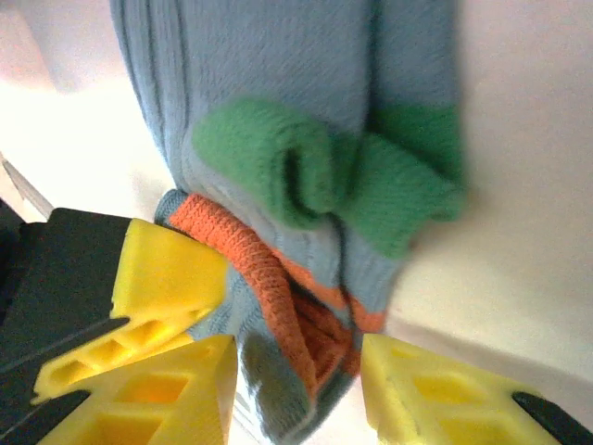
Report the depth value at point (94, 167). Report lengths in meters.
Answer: 0.239 meters
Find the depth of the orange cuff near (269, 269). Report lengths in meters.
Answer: 0.102 meters
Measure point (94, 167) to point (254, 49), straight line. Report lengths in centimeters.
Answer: 20.2 centimeters
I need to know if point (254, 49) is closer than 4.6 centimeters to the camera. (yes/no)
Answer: no
